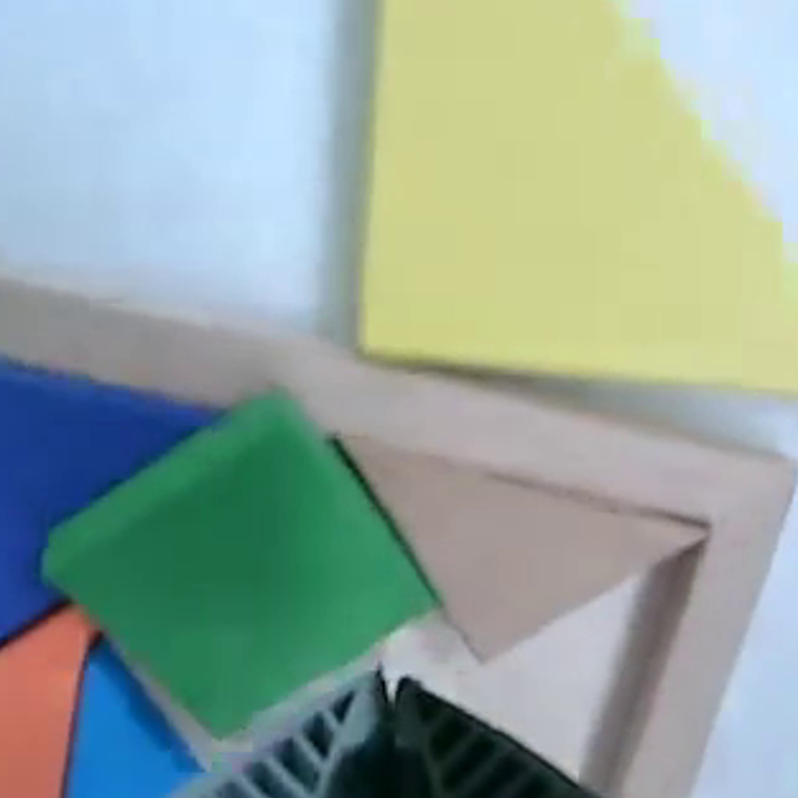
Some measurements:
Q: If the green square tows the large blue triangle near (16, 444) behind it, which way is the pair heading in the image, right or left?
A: right
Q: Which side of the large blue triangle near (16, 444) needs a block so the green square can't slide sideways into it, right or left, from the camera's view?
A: right
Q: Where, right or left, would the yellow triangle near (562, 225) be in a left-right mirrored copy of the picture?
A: left
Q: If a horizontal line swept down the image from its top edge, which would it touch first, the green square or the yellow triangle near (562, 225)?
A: the yellow triangle
